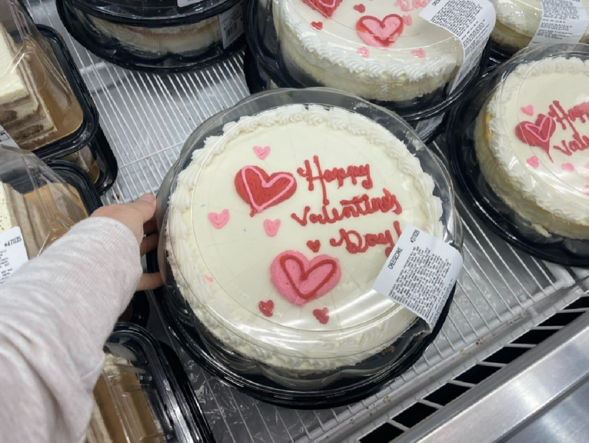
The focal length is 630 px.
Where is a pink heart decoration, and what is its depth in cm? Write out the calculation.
Position in the image: (303, 276)
Endpoints: (270, 275), (341, 276)
Size in pixels = sqrt((341 - 270)**2 + (276 - 275)**2) = 71 px
Physical size ~ 6.5 cm
Depth = focal length * physical size / size in pixels = 630 * 6.5 / 71 = 57.7 cm
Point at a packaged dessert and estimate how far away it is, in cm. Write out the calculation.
Position in the image: (299, 243)
Endpoints: (280, 401), (318, 88)
Size in pixels = sqrt((318 - 280)**2 + (401 - 88)**2) = 315 px
Physical size ~ 30.4 cm
Depth = focal length * physical size / size in pixels = 630 * 30.4 / 315 = 60.8 cm
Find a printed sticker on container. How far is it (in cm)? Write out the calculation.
Position in the image: (420, 274)
Endpoints: (418, 315), (421, 230)
Size in pixels = sqrt((421 - 418)**2 + (315 - 230)**2) = 85 px
Physical size ~ 7.7 cm
Depth = focal length * physical size / size in pixels = 630 * 7.7 / 85 = 57.1 cm
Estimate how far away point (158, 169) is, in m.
0.786
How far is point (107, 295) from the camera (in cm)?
47.5
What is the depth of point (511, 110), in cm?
70.6
